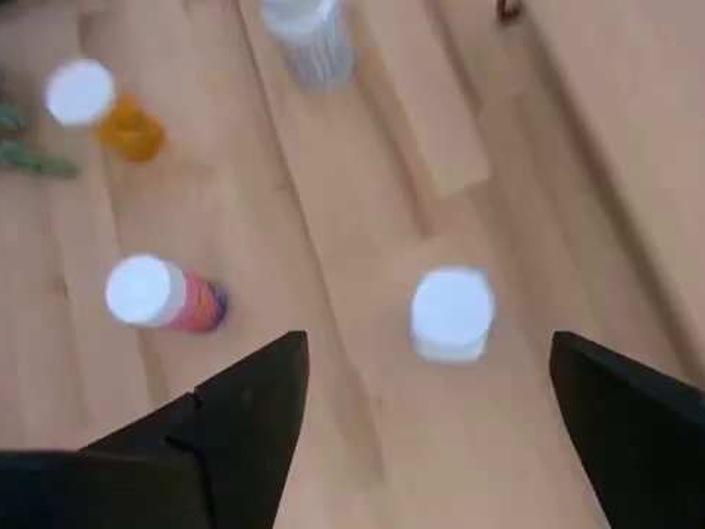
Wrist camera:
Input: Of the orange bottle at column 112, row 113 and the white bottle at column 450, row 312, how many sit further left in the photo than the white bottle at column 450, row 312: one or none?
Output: one
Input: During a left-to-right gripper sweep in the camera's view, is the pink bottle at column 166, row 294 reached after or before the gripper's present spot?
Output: before
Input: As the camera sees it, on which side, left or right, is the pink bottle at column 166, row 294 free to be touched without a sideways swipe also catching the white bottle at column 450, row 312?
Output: left
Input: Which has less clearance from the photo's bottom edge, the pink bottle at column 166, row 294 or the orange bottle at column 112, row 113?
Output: the pink bottle
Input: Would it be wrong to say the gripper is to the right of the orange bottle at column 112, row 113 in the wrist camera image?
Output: no
